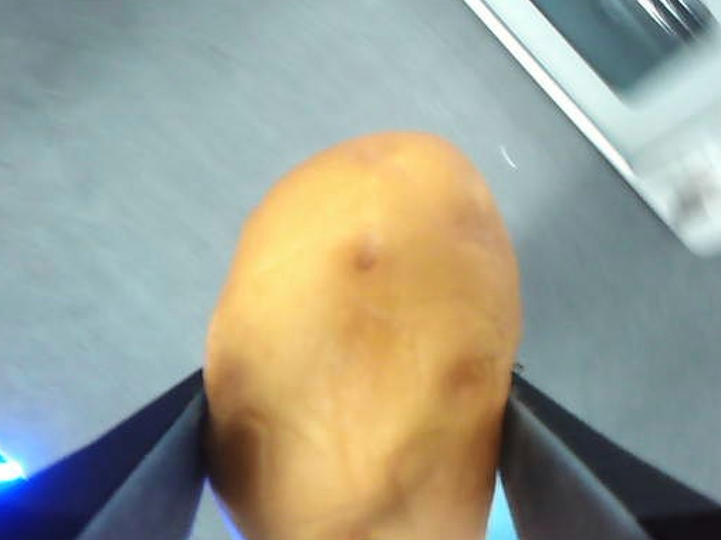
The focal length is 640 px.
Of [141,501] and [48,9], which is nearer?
[141,501]

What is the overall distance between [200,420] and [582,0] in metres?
0.312

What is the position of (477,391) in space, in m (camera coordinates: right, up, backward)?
(0.020, -0.020, -0.107)

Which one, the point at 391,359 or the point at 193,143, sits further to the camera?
the point at 193,143

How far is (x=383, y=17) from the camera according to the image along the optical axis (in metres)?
0.433

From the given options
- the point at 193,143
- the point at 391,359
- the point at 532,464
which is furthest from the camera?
the point at 193,143

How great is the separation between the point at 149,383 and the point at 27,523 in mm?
319

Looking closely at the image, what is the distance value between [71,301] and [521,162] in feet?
0.976

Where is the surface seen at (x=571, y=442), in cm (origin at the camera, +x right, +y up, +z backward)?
(3.5, -2.9, -10.8)

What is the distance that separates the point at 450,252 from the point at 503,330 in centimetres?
1.7

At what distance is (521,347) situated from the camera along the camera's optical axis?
1.336 ft

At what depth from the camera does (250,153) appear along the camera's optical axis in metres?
0.409

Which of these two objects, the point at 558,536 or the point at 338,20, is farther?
the point at 338,20

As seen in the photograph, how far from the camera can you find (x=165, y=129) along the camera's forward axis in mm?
405

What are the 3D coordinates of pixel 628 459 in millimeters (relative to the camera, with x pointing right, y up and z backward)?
(40, -28, -97)

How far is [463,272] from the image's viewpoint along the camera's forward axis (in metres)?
0.108

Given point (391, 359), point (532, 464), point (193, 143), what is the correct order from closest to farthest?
point (391, 359)
point (532, 464)
point (193, 143)

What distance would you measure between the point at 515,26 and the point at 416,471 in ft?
1.161

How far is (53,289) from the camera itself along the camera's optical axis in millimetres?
384

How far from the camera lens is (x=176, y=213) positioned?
398mm

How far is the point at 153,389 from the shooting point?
1.252 ft

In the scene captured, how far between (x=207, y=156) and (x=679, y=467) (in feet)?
1.167

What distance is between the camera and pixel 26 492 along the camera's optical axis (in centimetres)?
8.2
